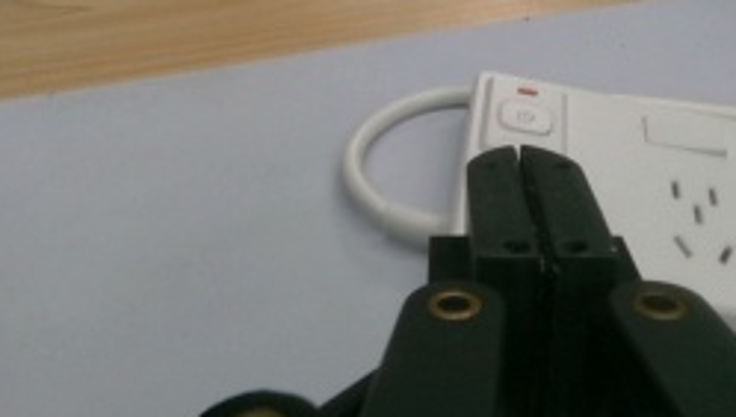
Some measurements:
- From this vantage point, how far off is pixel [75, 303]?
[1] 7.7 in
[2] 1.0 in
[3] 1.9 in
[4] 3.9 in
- [1]
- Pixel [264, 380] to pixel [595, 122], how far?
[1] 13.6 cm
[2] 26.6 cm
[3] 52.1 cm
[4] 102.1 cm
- [1]
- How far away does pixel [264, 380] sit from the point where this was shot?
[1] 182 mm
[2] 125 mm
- [1]
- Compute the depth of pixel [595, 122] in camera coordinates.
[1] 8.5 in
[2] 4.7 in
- [1]
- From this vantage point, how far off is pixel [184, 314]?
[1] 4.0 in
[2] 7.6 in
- [2]
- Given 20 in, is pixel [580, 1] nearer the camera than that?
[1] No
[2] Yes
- [2]
